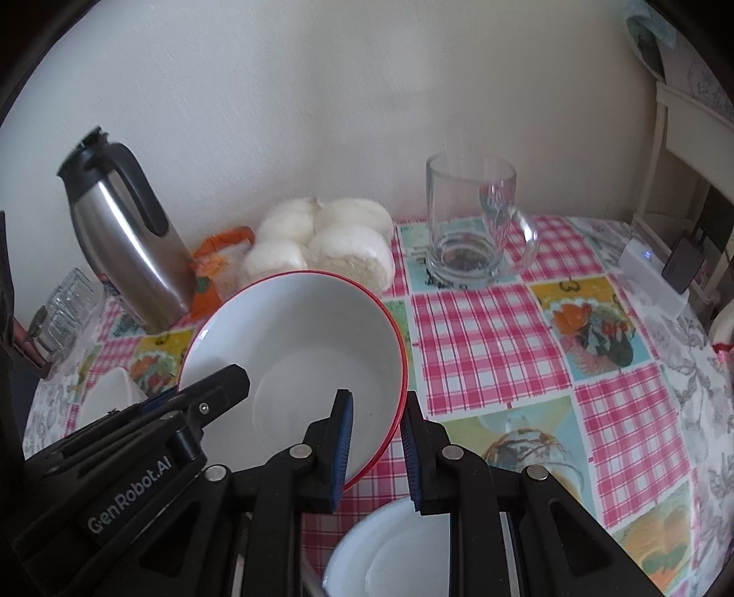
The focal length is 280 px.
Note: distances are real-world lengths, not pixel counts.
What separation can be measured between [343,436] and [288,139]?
35.9 centimetres

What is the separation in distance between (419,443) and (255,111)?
1.270 feet

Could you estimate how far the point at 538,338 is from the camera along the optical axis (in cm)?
21.7

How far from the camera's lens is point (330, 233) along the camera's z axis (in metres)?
0.235

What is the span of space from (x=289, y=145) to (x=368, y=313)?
11.91 inches

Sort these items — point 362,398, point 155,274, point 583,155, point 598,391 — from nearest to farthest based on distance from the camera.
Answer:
point 362,398 < point 598,391 < point 155,274 < point 583,155

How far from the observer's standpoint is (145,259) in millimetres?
245

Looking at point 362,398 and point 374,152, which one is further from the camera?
point 374,152

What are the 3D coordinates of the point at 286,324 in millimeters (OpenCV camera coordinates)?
(-51, 1, 163)

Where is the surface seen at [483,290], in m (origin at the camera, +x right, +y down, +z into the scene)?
(0.112, -0.033, 0.266)

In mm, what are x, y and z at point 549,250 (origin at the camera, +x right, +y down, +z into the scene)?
(213, -89, 283)

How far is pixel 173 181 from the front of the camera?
1.012ft

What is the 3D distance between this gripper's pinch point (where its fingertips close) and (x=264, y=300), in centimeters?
8.3

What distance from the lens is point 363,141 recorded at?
307 mm

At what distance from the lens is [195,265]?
30.9 cm

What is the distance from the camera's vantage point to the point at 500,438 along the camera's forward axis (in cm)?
17.4

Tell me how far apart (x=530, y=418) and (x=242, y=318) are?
0.207 metres

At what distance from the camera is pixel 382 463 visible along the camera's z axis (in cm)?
18.0

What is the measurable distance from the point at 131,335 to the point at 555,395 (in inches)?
20.70

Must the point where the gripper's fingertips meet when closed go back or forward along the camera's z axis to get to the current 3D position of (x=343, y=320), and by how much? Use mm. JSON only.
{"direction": "forward", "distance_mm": 21}

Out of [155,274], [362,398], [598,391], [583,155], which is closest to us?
[362,398]

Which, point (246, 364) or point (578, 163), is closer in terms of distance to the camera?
point (246, 364)

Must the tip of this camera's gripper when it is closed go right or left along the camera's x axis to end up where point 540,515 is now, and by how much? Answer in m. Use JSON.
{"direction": "right", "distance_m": 0.040}

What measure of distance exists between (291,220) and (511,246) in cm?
25.2

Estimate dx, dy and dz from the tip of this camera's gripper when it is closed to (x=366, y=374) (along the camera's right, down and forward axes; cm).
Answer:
(-0.4, -0.9, 2.0)

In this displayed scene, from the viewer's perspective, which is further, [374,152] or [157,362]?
[374,152]

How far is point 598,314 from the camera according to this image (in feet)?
0.721
